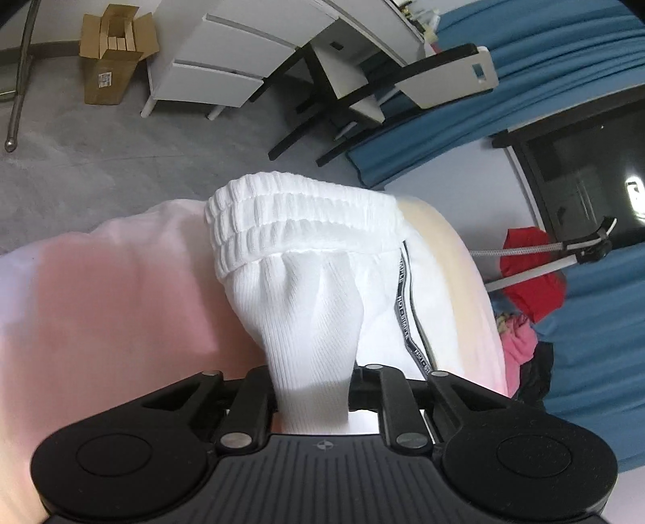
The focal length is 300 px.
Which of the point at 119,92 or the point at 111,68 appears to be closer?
the point at 111,68

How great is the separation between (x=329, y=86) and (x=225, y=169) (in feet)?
1.671

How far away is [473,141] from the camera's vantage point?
4.516ft

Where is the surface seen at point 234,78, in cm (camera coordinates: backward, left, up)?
(-81.3, 30.3, 66.9)

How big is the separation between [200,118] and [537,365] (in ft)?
6.439

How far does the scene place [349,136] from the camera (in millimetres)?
1669

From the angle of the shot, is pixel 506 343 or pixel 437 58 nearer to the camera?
pixel 437 58

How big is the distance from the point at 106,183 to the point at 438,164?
164.9cm

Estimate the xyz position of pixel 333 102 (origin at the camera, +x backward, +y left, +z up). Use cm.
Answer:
(-100.1, -3.0, 66.8)

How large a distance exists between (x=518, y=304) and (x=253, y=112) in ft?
4.995

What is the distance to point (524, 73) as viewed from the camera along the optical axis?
1.070 m

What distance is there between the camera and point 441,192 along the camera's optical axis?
5.371 ft

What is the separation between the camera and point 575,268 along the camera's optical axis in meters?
1.171

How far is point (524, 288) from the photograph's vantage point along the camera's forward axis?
3.808ft

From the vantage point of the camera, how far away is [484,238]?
154.0 cm

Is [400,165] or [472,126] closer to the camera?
[472,126]

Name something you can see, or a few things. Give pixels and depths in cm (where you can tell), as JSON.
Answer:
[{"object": "gathered elastic waistband", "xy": [302, 225]}, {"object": "white drawer desk", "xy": [226, 60], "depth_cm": 71.4}, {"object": "pastel pink-and-yellow bedcover", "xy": [120, 306]}]

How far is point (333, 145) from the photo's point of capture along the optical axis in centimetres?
166.6
